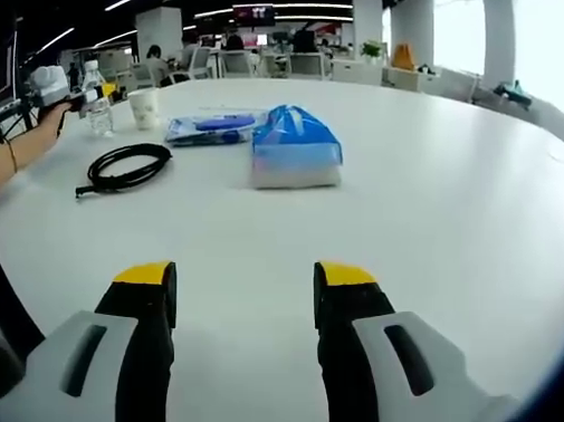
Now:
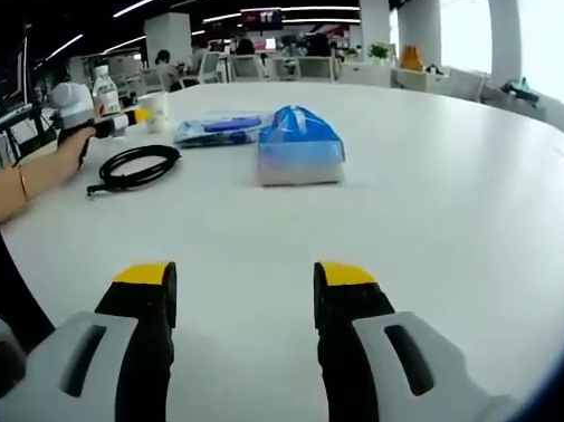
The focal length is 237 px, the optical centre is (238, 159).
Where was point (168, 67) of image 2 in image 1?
[158, 62]
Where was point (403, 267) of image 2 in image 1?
[401, 273]
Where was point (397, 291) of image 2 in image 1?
[395, 298]
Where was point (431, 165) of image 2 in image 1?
[426, 168]
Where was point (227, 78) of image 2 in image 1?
[217, 74]
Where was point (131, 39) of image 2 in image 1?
[122, 33]
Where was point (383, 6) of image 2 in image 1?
[376, 5]
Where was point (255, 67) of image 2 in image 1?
[245, 63]
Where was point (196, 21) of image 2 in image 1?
[187, 16]
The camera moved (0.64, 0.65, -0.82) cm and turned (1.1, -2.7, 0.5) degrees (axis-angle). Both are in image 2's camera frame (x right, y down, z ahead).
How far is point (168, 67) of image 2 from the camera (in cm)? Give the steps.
In image 1: (158, 62)
Lens distortion: too large to triangulate
Depth by eye: about 346.4 cm
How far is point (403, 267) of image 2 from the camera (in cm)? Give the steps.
In image 1: (401, 273)
Lens distortion: too large to triangulate
Depth by eye: about 14.1 cm
